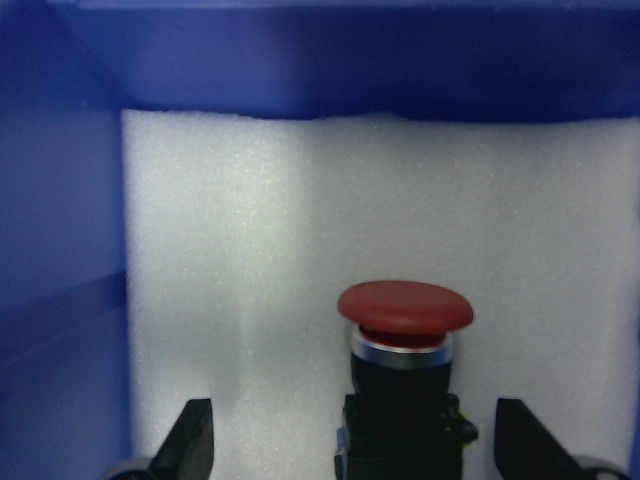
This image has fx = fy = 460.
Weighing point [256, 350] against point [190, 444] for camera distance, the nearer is point [190, 444].
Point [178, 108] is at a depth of 151 millimeters.
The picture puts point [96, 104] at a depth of 137 millimeters.
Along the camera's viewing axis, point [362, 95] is 144 millimeters out.
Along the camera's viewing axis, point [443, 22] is 117 millimeters out.
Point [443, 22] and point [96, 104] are 100 millimeters apart.
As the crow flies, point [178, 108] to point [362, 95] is 60 millimeters.
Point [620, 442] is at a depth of 159 millimeters.
